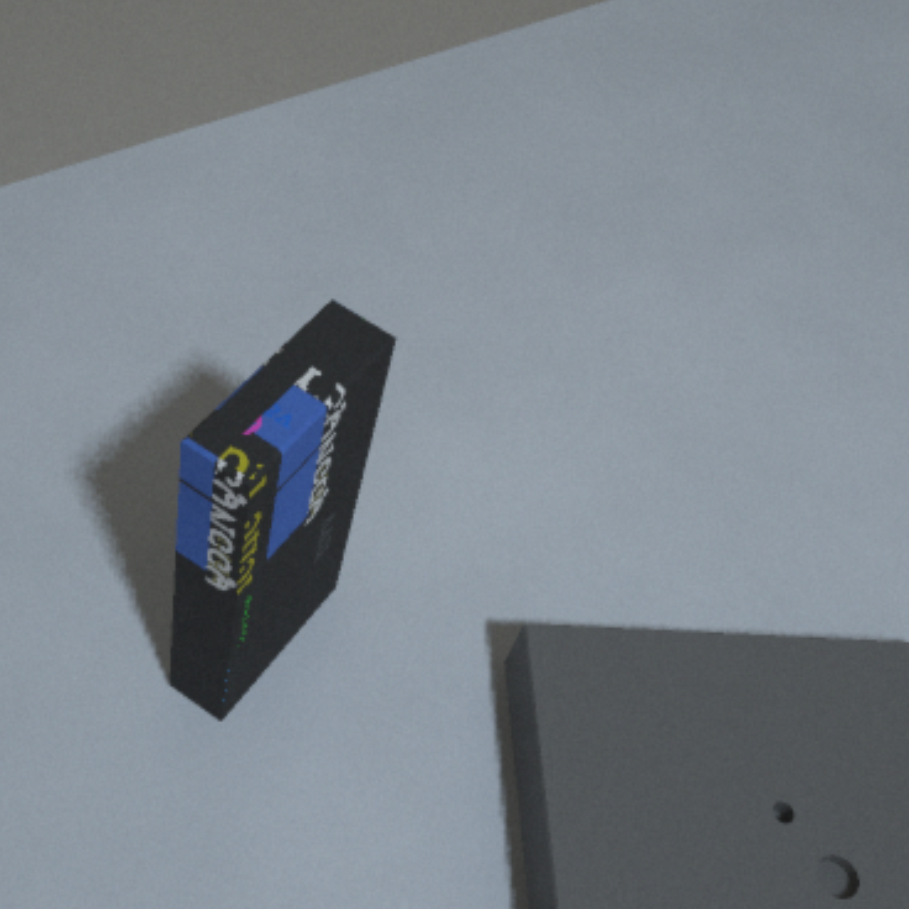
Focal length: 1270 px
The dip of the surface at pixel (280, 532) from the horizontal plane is 90°.
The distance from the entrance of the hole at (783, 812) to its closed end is 5 mm.
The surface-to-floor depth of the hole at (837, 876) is 3 mm.
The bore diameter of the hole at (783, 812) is 5 mm.
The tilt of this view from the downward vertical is 39°.
